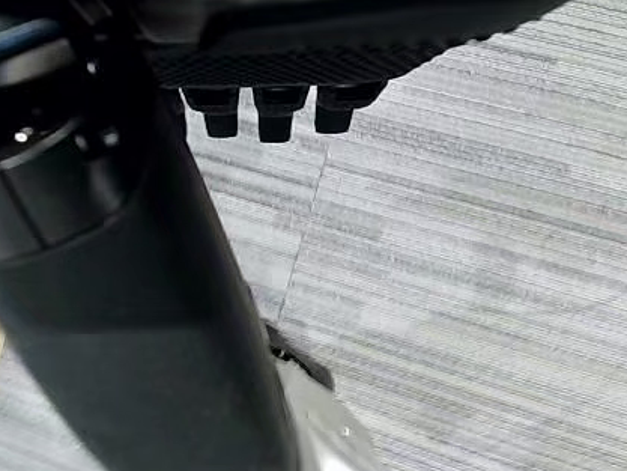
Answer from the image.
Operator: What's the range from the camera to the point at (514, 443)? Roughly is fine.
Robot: 64 cm.
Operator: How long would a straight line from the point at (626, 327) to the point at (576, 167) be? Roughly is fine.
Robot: 22 cm.
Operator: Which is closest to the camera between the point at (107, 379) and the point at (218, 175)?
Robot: The point at (107, 379).
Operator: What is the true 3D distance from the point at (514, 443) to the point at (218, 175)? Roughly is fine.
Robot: 54 cm.
